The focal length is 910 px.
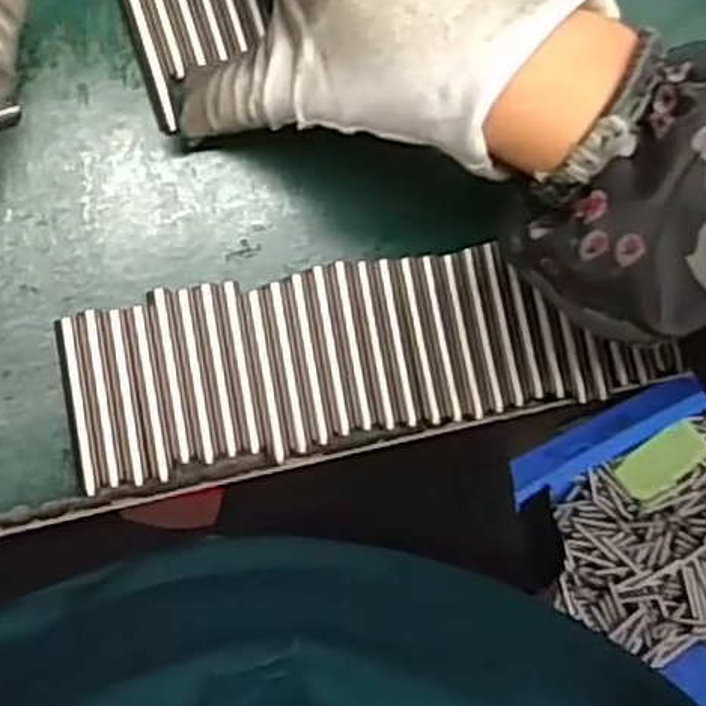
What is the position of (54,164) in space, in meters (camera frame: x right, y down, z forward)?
(-0.100, -0.063, 0.292)

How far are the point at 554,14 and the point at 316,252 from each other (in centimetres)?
11.7

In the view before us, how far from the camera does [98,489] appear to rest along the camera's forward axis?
0.295 meters

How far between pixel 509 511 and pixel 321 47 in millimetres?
327

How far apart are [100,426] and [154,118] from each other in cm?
10.6

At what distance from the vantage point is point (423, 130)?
24.9cm

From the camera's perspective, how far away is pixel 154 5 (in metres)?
0.295

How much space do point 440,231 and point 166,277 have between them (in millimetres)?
98

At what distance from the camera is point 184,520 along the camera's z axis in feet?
1.668

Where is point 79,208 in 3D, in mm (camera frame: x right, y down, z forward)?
(-92, -49, 295)

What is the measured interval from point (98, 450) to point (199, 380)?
0.040m

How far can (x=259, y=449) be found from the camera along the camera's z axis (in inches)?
12.13

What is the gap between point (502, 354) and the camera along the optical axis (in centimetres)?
33.4

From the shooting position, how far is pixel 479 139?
0.242 meters

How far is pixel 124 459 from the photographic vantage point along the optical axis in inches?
11.63

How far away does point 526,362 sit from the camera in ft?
1.099

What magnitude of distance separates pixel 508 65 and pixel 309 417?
135 millimetres

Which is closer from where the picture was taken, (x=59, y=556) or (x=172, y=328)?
(x=172, y=328)

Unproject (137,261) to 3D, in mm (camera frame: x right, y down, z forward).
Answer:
(-74, -31, 301)
